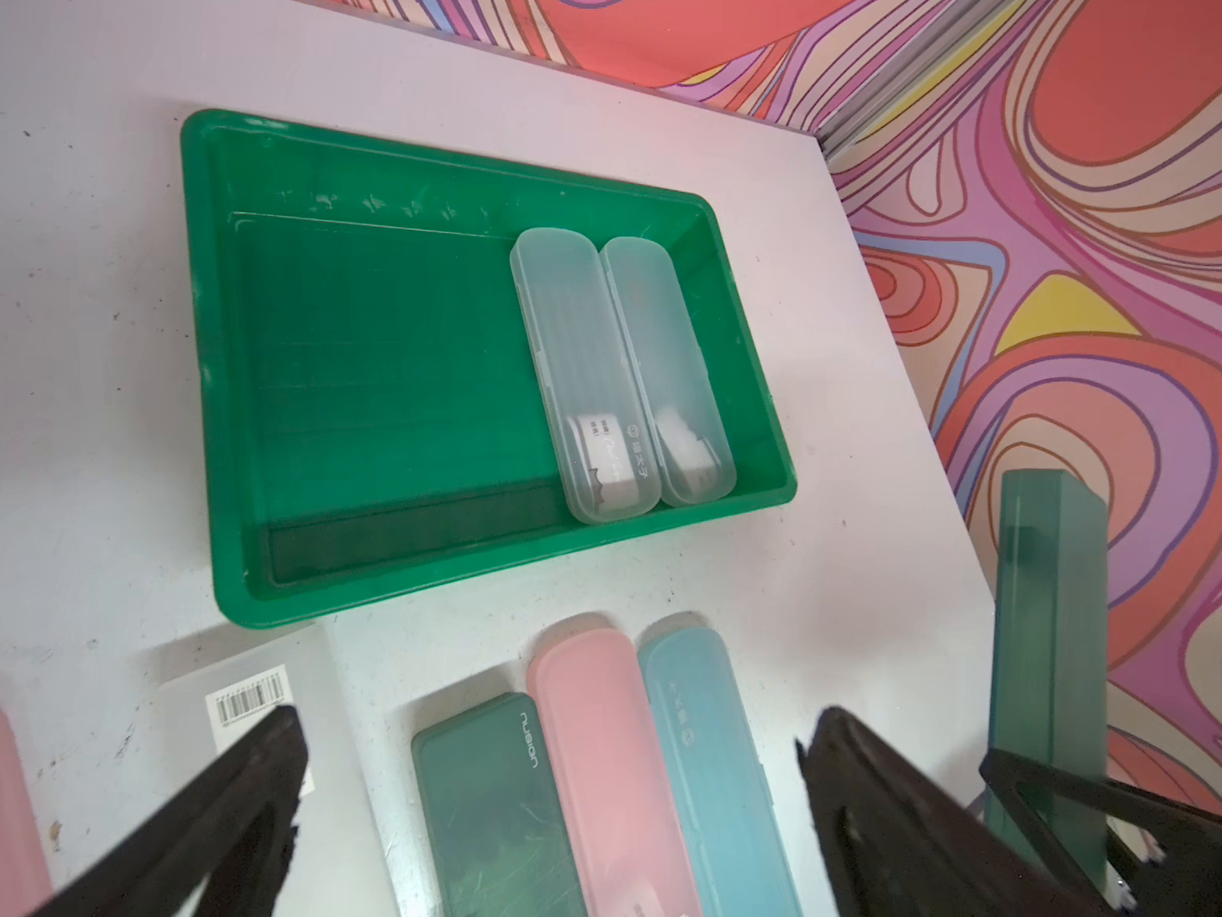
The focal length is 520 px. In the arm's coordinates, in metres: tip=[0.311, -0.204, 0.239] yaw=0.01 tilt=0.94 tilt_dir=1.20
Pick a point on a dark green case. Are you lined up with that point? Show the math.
Dark green case: pixel (497, 830)
Going straight down, the gripper lands at: (367, 689)
Offset right in the image ≈ 0.069 m
Offset up in the image ≈ -0.064 m
Image right, in the arm's axes = (cos(yaw), sin(yaw)) = (cos(0.01), sin(0.01)) = (1.000, 0.010)
Image up, in the arm's axes = (-sin(yaw), cos(yaw)) = (-0.010, 1.000)
Move = offset right × image right + offset up × image up = 0.069 × (1.000, 0.010) + (-0.064) × (-0.010, 1.000) = (0.070, -0.063) m
Goal = tip + move = (0.311, -0.204) + (0.070, -0.063) = (0.381, -0.267) m
Distance to move = √(0.070² + (-0.063)²) = 0.094 m
Lined up (within 0.02 m)? 0.094 ≥ 0.02, so no
